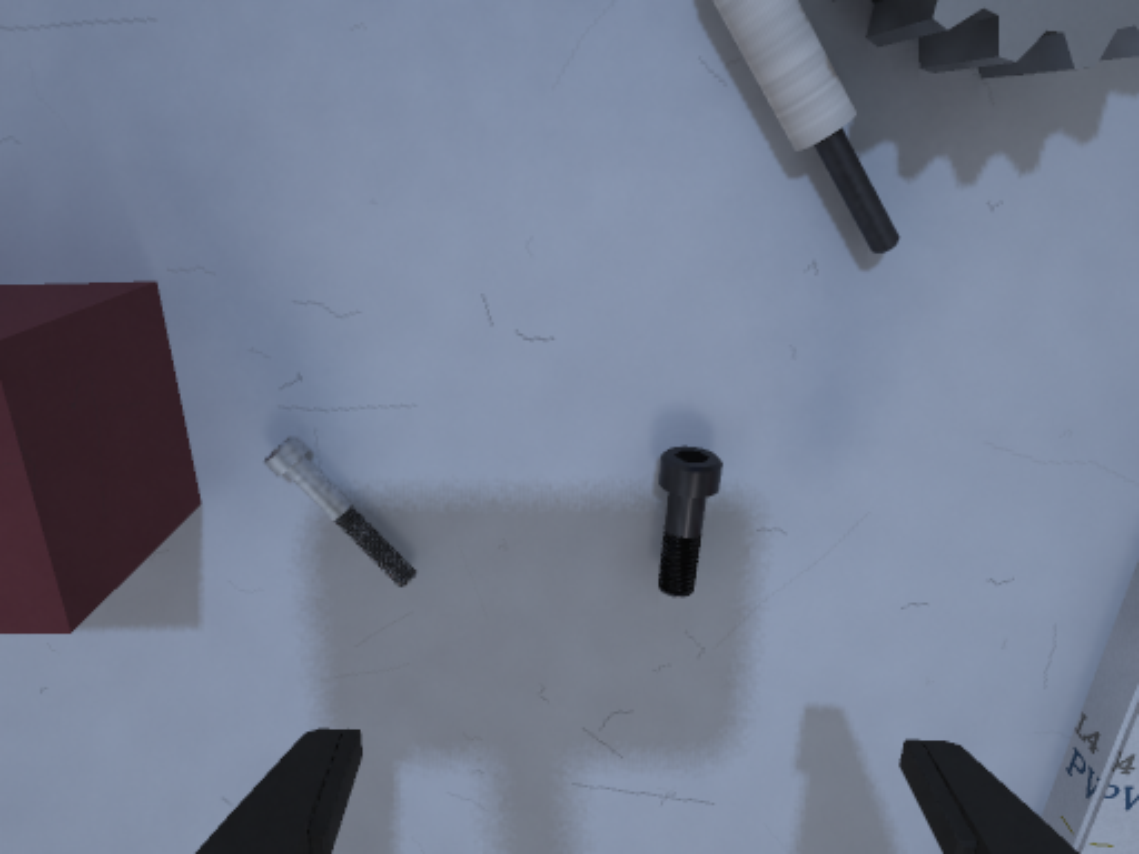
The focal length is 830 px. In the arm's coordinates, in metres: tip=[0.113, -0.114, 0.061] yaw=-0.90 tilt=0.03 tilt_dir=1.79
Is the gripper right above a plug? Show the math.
Plug: pixel (808, 101)
Spot straight below the gripper: (621, 591)
Gap right in the picture ≈ 0.019 m
Gap up in the picture ≈ 0.077 m
Picture right, in the arm's axes = (cos(yaw), sin(yaw)) = (cos(-0.90), sin(-0.90)) = (0.622, -0.783)
Picture up, in the arm's axes = (-sin(yaw), cos(yaw)) = (0.783, 0.622)
Move = gap right × picture right + gap up × picture up = 0.019 × (0.622, -0.783) + 0.077 × (0.783, 0.622) = (0.072, 0.033) m
New position = tip + move = (0.113, -0.114) + (0.072, 0.033) = (0.185, -0.081) m
Distance to move = √(0.072² + 0.033²) = 0.079 m
Lined up (within 0.02 m)? 0.079 ≥ 0.02, so no
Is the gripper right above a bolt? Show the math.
Bolt: pixel (686, 514)
Spot straight below the gripper: (621, 591)
Gap right in the picture ≈ 0.009 m
Gap up in the picture ≈ 0.019 m
Picture right, in the arm's axes = (cos(yaw), sin(yaw)) = (cos(-0.90), sin(-0.90)) = (0.622, -0.783)
Picture up, in the arm's axes = (-sin(yaw), cos(yaw)) = (0.783, 0.622)
Move = gap right × picture right + gap up × picture up = 0.009 × (0.622, -0.783) + 0.019 × (0.783, 0.622) = (0.020, 0.005) m
New position = tip + move = (0.113, -0.114) + (0.020, 0.005) = (0.133, -0.109) m
Distance to move = √(0.020² + 0.005²) = 0.021 m
Lined up (within 0.02 m)? 0.021 ≥ 0.02, so no
